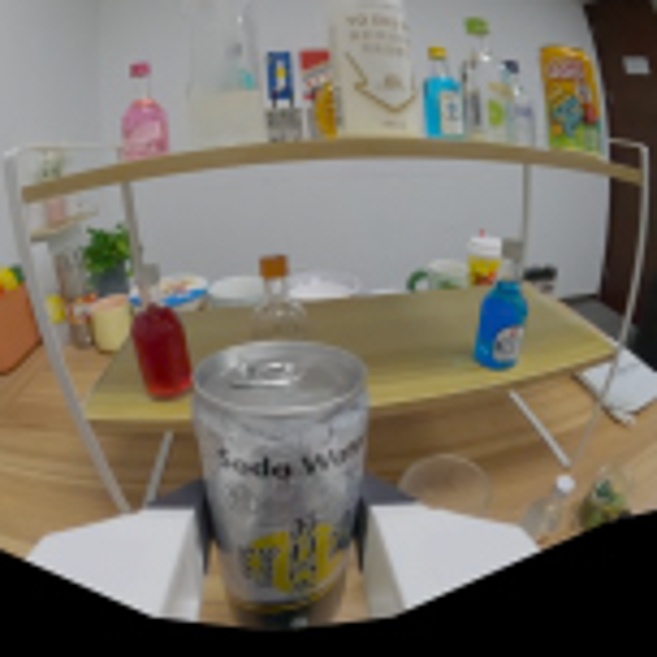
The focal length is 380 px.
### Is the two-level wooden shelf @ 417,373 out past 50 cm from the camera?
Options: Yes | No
No

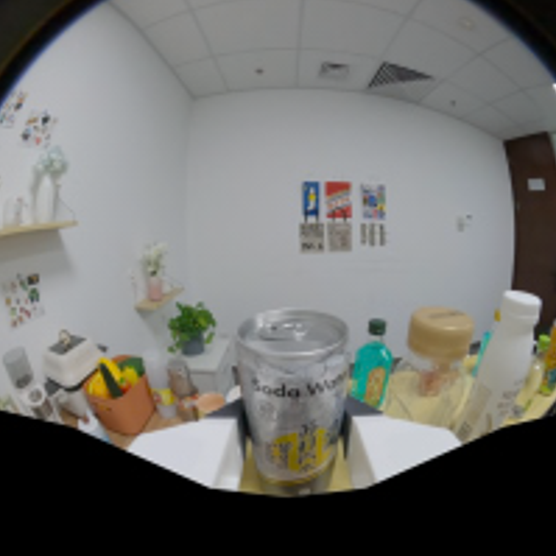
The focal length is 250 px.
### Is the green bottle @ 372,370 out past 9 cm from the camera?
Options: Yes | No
Yes

